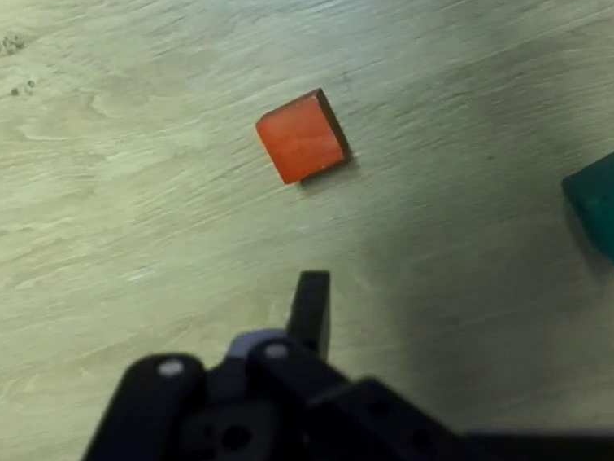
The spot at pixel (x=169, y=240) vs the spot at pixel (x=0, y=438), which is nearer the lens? the spot at pixel (x=169, y=240)
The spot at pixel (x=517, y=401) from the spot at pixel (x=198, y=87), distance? 0.303 m
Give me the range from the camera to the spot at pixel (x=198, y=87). 0.363 m
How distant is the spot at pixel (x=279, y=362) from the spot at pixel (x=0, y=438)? 0.431 m
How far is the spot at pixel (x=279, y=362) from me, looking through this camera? 0.112 m
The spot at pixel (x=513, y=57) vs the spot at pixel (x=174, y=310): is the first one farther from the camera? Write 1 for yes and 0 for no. 0
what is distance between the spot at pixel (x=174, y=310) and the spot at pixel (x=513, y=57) 0.270 m
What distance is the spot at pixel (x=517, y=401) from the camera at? 0.414 m
